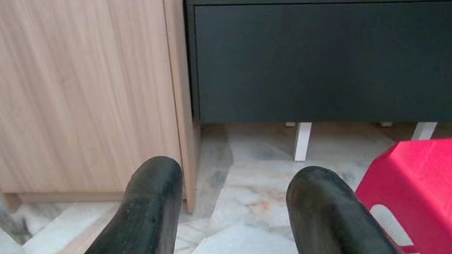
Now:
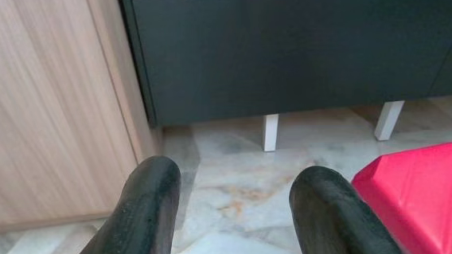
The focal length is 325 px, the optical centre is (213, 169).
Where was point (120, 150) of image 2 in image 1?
[167, 134]
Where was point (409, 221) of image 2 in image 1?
[416, 189]
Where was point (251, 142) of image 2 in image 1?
[282, 152]
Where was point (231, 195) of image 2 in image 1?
[260, 195]
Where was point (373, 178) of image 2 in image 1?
[389, 157]
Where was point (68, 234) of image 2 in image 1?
[107, 210]
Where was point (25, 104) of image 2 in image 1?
[97, 83]
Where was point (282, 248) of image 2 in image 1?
hidden
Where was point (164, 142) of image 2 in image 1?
[201, 142]
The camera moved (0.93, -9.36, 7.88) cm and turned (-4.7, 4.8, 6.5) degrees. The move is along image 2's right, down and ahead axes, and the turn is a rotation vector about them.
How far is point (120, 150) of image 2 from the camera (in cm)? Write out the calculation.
Same point in image 1: (167, 134)
Lens distortion: small
Without the rotation = (167, 134) rotated by (4.7, -4.8, -6.5) degrees = (133, 113)
Shift in y = 113 - 150 = -37 px
Pixels from centre = 113 - 169 = -56 px
Depth = (focal length * move down - pixels from centre * move ahead) / shift = (325 * (-9.36) - (-56) * 7.88) / (-37) = (-3042 - (-441.28)) / (-37) = -2600.72 / (-37) = 70.3 cm
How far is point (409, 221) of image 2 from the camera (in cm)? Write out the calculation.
Same point in image 1: (416, 189)
Lens distortion: small
Without the rotation = (416, 189) rotated by (4.7, -4.8, -6.5) degrees = (380, 141)
Shift in y = 141 - 221 = -80 px
Pixels from centre = 141 - 169 = -28 px
Depth = (focal length * move down - pixels from centre * move ahead) / shift = (325 * (-9.36) - (-28) * 7.88) / (-80) = (-3042 - (-220.64)) / (-80) = -2821.36 / (-80) = 35.3 cm
